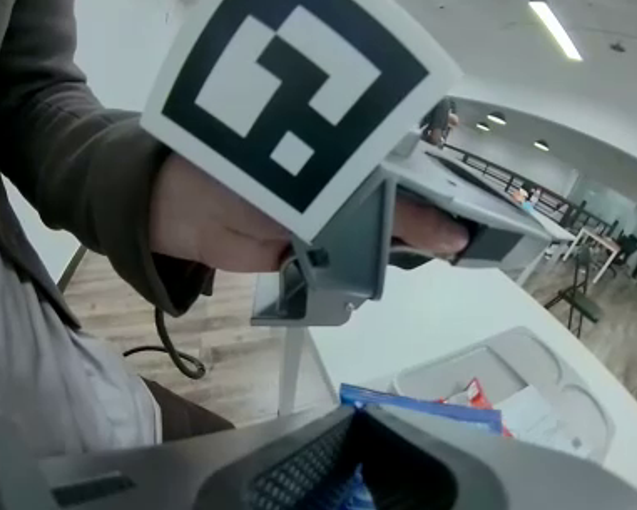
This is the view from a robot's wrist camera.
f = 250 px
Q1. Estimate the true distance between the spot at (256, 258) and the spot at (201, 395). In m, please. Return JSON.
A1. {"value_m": 1.103}

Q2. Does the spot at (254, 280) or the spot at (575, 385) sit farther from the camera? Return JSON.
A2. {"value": "spot at (254, 280)"}

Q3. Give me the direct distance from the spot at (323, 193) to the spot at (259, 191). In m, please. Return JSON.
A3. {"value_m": 0.025}

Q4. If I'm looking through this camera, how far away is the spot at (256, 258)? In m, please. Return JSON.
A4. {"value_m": 0.134}

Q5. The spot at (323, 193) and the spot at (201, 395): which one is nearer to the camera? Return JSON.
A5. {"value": "spot at (323, 193)"}

